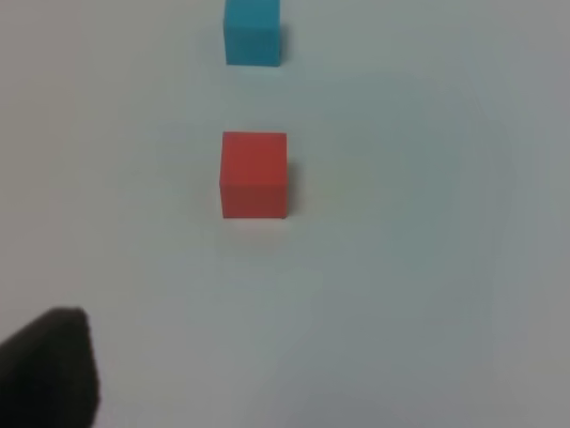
So how far away from us is the red block at <255, 155> in this picture? Roughly is fine. Answer: 40 cm
narrower than 9 cm, the red block at <255, 155>? Answer: yes
Give me the range from the camera to the plain matte cyan-blue cube at <252, 11>. Roughly is fine. Answer: 48 cm
